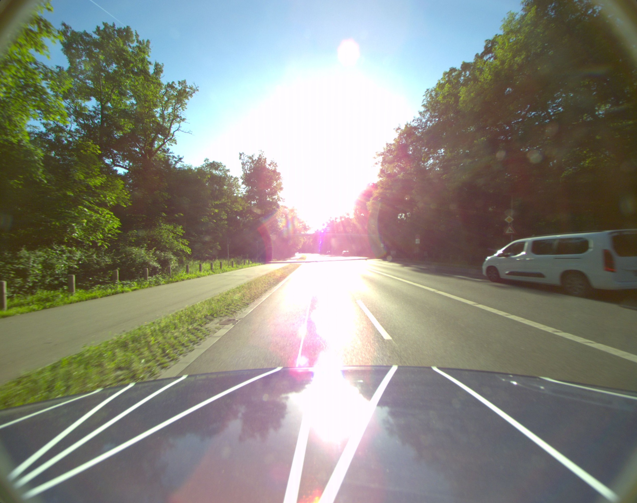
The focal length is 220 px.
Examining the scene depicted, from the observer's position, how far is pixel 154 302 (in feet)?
25.5

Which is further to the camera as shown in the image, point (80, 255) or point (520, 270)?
point (80, 255)

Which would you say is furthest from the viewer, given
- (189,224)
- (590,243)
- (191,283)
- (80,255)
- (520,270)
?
(189,224)

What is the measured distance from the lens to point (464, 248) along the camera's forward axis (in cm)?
2676

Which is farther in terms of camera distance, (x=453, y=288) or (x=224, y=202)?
(x=224, y=202)

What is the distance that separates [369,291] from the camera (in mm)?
8886

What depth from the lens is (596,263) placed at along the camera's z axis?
18.9ft

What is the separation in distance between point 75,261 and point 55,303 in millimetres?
2496

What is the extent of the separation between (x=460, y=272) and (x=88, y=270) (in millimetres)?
19085

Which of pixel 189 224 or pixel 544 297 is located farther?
pixel 189 224

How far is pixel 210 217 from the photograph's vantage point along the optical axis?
24.5 m

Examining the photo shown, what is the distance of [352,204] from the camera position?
65.0 meters

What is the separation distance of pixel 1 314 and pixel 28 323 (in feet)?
3.43

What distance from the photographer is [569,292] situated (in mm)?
6423

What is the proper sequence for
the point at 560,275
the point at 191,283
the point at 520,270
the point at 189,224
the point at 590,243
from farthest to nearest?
the point at 189,224
the point at 191,283
the point at 520,270
the point at 560,275
the point at 590,243

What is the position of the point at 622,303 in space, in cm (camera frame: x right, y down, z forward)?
(809, 133, 598)

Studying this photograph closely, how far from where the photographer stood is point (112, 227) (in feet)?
30.5

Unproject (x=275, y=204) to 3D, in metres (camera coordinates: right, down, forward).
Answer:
(-8.87, -9.96, 44.89)

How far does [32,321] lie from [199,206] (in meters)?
20.0

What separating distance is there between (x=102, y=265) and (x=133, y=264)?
1.17 metres

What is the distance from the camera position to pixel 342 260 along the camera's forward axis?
37.2 metres

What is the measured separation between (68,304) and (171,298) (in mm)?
2759

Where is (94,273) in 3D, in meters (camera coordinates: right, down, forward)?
(-9.47, 0.83, 9.41)
